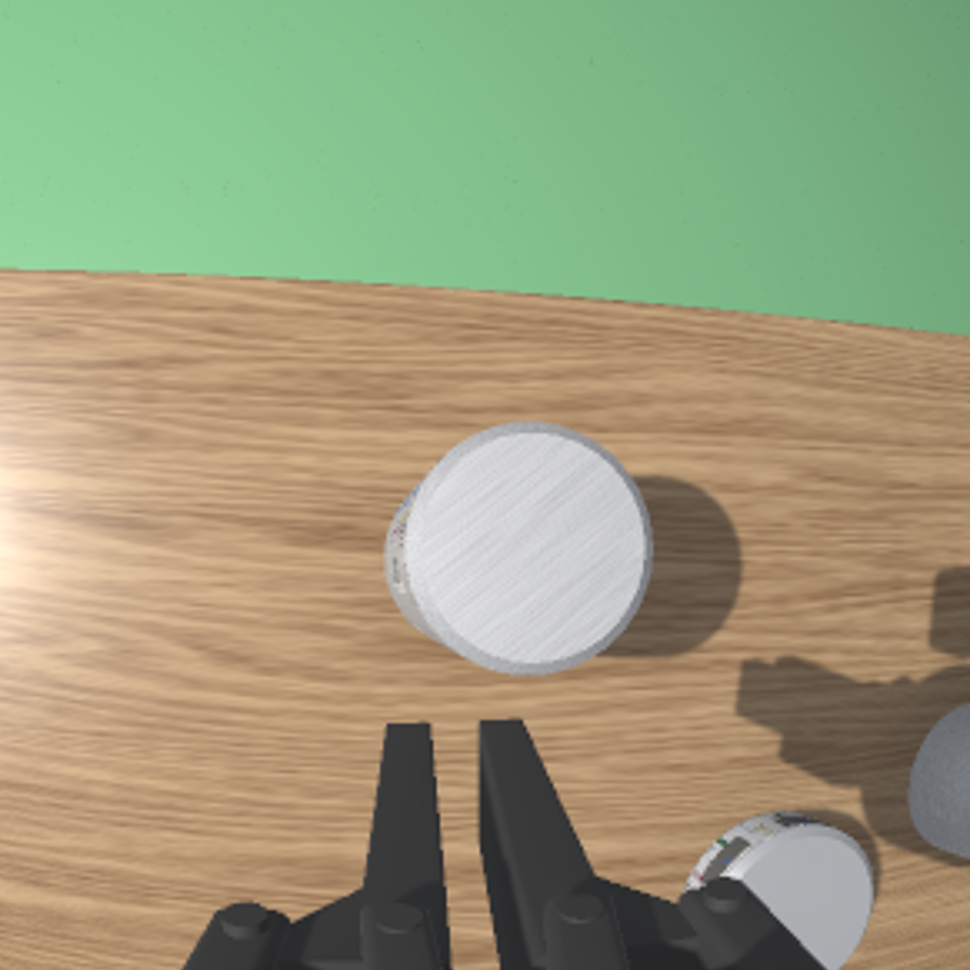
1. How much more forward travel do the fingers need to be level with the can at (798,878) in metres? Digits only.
0.160
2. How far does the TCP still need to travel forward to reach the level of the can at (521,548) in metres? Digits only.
0.111
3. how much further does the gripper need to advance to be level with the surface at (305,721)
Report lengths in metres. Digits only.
0.198
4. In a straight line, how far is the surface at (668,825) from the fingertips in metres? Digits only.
0.257
